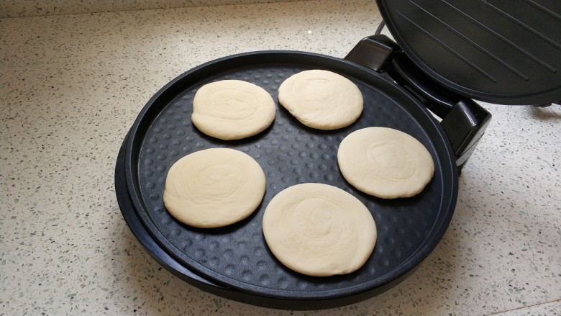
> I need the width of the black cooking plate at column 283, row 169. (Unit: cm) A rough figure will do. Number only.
32
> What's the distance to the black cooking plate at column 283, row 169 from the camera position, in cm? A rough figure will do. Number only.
58
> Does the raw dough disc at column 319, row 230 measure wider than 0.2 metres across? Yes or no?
no
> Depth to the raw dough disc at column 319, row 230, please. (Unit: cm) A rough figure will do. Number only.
52
